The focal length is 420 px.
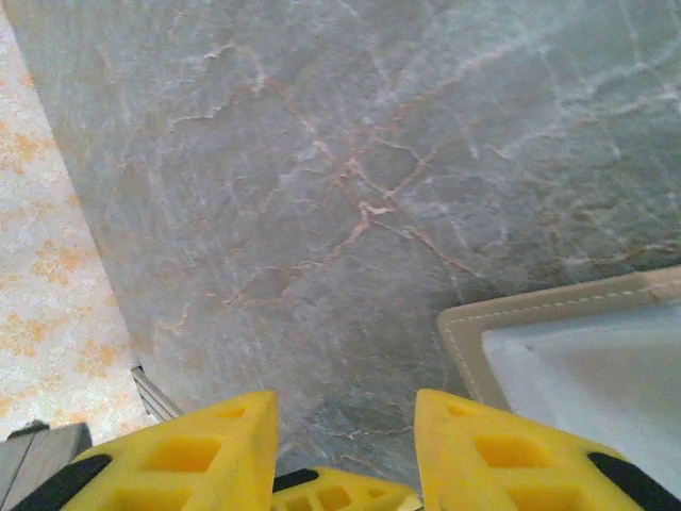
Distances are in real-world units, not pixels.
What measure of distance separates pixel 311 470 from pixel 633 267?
0.407 ft

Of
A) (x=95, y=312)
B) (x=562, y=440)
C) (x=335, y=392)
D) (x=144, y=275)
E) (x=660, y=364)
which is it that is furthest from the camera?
(x=95, y=312)

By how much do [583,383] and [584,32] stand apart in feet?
0.263

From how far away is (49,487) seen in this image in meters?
0.057

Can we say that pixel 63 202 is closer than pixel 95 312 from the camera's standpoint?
Yes

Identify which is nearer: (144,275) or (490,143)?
(490,143)

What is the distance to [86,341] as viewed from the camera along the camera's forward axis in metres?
0.555

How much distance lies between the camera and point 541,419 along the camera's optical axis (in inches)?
4.55

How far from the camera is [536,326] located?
110 mm

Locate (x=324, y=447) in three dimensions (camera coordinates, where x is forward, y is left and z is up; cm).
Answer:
(23.1, 1.2, -10.9)

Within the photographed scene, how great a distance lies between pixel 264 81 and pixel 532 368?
0.439 feet

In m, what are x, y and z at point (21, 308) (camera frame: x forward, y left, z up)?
(0.501, 0.393, -0.068)

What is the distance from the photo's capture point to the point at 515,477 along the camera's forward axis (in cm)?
5.8

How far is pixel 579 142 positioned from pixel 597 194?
0.012 metres

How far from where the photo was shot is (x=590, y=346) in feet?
0.324

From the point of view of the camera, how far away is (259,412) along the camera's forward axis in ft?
0.257

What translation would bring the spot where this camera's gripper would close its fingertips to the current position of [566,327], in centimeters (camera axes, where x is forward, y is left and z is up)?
(1.0, -5.5, 1.6)

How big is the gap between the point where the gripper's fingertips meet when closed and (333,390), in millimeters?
112

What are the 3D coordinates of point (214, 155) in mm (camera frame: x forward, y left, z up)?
(205, 64, 47)

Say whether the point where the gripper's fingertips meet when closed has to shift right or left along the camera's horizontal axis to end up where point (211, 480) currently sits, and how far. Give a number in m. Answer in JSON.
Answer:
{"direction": "left", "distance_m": 0.019}

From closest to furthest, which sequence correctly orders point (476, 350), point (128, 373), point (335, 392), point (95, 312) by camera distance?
point (476, 350) → point (335, 392) → point (95, 312) → point (128, 373)

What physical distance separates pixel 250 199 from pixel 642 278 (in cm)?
15.4

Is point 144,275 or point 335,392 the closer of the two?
point 335,392

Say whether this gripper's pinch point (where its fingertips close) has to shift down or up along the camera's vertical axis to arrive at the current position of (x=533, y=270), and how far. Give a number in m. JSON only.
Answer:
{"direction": "up", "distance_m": 0.030}

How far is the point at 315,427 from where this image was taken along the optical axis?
229 millimetres

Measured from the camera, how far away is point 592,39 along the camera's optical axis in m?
0.081

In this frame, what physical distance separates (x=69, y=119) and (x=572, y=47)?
42.1cm
